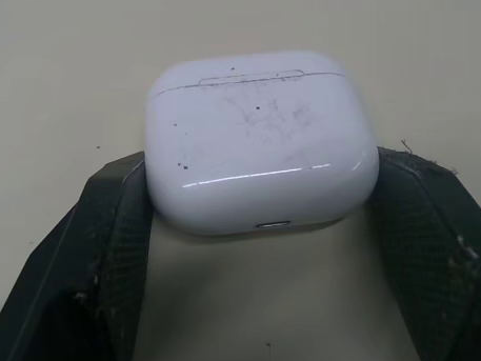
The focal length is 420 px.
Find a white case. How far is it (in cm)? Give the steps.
Position in the image: (261, 141)
Edge pixels: (145, 154), (369, 128)
Size in pixels = √((369 − 145)² + (154 − 128)²) = 226 px
Physical size ≈ 4.8 cm
Distance from the camera = focal length × physical size / size in pixels = 420 × 4.8 / 226 = 8.9 cm
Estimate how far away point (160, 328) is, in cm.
8.8
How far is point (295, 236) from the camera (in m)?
0.100
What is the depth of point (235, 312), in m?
0.090
